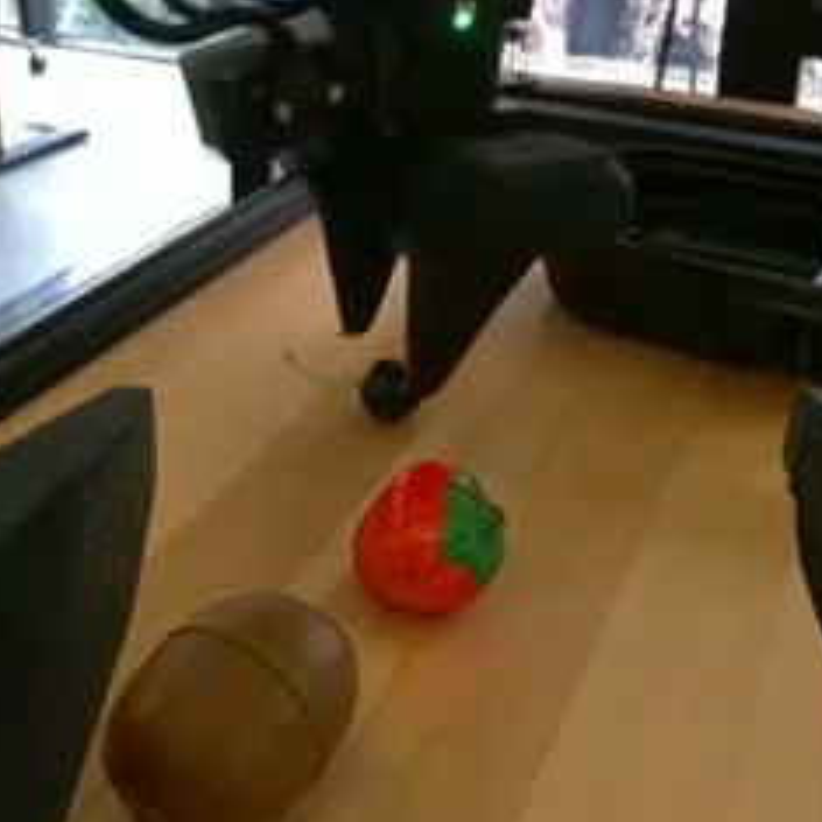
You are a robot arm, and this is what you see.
(1) Would a gripper moving from the brown fruit near (229,722) to the red strawberry near (428,533) need to go leftward in the frame?
Solution: no
(2) Imagine looking back at the camera from the far side of the scene. Would the red strawberry near (428,533) be on your left or right compared to the brown fruit near (229,722)?
Solution: left
(3) After a quarter turn clockwise of the image, which of the red strawberry near (428,533) or the brown fruit near (229,722) lies closer to the left edge?
Solution: the brown fruit
